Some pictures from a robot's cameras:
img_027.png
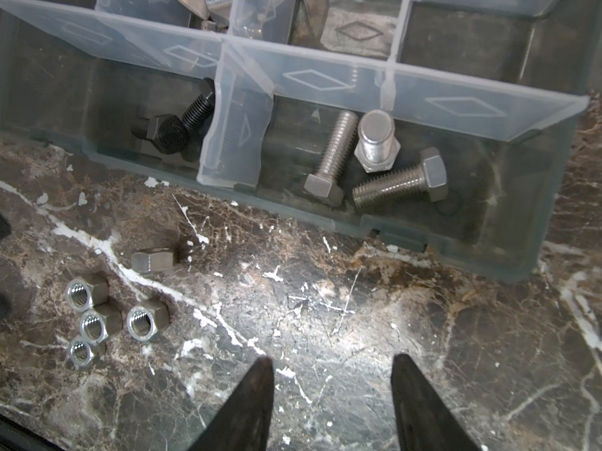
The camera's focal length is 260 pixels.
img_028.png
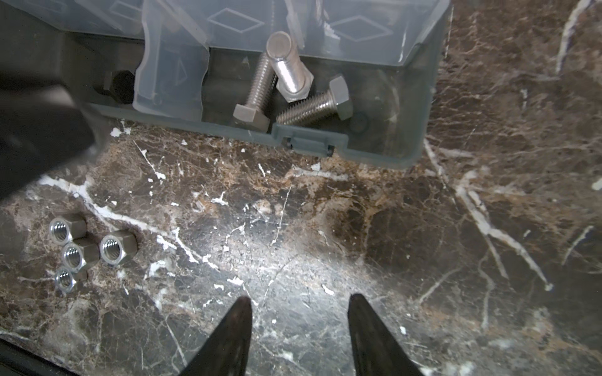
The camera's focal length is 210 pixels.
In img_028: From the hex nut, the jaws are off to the right as seen in the photo.
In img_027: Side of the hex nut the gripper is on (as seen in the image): right
